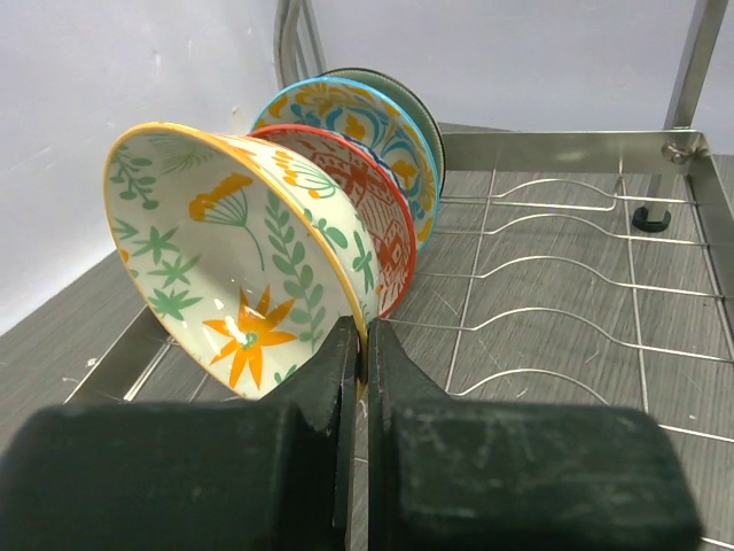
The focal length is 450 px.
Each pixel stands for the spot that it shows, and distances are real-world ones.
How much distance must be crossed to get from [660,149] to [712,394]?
152 millimetres

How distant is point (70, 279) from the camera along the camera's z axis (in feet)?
1.368

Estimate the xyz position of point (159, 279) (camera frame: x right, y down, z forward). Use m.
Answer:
(-0.085, 0.001, 0.184)

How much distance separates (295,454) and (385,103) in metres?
0.215

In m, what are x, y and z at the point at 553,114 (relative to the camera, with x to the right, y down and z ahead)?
(0.200, -0.176, 0.479)

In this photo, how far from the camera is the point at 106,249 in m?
0.441

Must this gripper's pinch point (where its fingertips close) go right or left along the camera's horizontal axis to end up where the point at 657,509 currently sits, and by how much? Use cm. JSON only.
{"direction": "right", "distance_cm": 2.2}

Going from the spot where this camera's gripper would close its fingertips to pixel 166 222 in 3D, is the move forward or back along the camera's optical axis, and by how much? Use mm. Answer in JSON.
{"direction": "forward", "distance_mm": 26}

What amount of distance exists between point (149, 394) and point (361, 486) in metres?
0.156

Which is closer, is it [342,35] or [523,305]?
[523,305]

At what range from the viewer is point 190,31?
0.462 metres

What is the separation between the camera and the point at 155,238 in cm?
17.7

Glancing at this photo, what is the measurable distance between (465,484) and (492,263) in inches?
12.00

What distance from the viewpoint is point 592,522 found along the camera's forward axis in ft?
0.096

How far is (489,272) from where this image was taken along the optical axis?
318 mm

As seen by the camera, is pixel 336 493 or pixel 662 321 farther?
pixel 662 321

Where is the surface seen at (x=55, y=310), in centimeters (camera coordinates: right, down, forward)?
(-26.3, 2.7, 37.6)

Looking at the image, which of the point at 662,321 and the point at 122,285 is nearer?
the point at 662,321

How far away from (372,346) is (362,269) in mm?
25

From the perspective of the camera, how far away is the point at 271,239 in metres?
0.179

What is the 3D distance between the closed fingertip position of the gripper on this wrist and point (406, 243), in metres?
0.082

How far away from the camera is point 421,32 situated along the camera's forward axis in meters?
0.501

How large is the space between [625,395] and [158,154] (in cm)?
24.6

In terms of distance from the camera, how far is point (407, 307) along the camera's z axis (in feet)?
1.010

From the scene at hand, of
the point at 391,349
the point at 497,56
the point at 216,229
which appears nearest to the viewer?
the point at 391,349

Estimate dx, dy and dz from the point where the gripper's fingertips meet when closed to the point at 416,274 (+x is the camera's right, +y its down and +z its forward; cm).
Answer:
(3.9, -1.9, 17.9)

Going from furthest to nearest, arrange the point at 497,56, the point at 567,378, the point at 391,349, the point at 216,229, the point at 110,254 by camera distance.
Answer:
1. the point at 497,56
2. the point at 110,254
3. the point at 567,378
4. the point at 216,229
5. the point at 391,349
